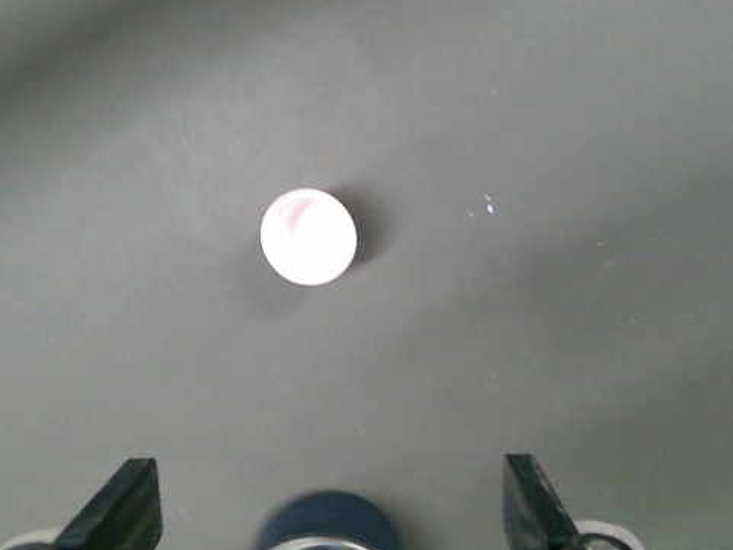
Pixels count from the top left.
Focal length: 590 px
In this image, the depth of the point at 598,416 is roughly 601mm.
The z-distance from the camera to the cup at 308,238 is 537mm.
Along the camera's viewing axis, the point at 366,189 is 556mm out.
